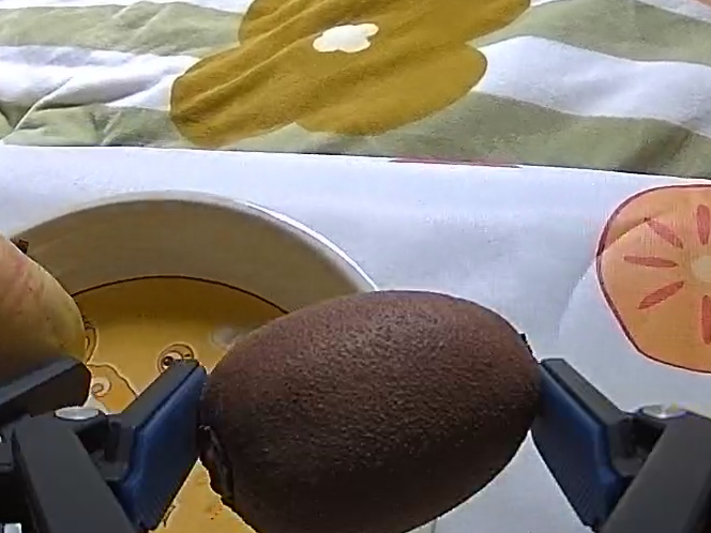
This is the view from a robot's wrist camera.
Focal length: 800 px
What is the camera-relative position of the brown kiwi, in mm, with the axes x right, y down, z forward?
[1, 34, 117]

